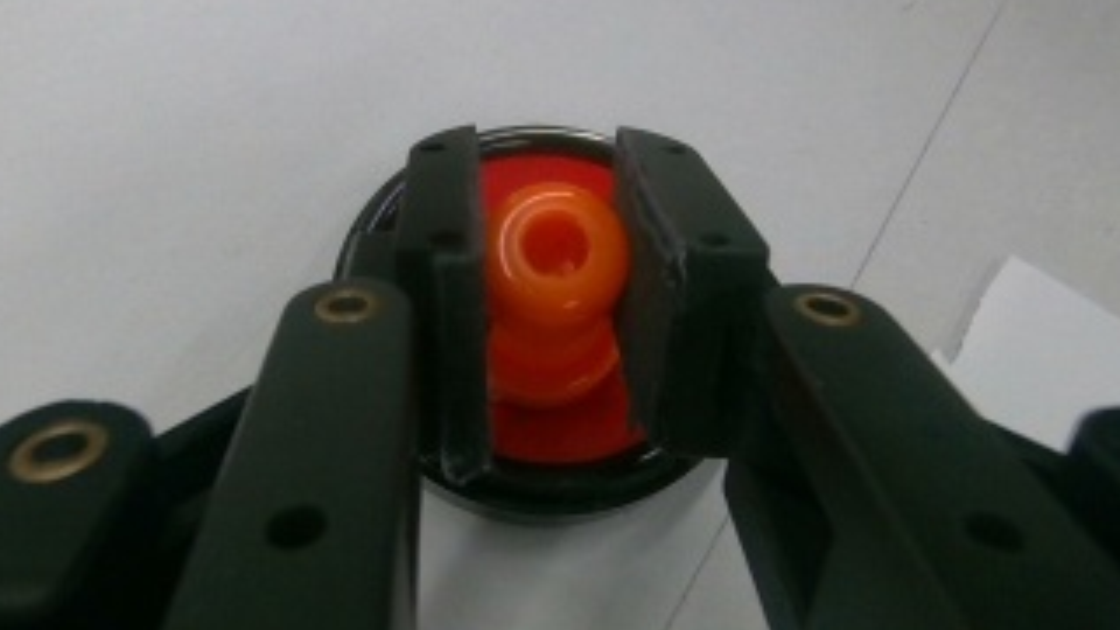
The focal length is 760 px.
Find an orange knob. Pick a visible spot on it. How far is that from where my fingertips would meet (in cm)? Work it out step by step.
Where the fingertips would meet: pixel (527, 236), depth ≈ 10.8 cm
Orange knob: pixel (558, 243), depth ≈ 10.3 cm
Ahead = object depth - fingertip depth = 10.3 - 10.8 = -0.5 cm
Right of the fingertips ≈ 0.4 cm
Down from the fingertips ≈ 0.1 cm
Distance = sqrt(ahead^2 + right^2 + down^2) = sqrt((-0.5)^2 + 0.4^2 + 0.1^2) = 0.6 cm
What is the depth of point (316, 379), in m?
0.06
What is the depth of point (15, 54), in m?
0.16
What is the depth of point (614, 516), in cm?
11.7
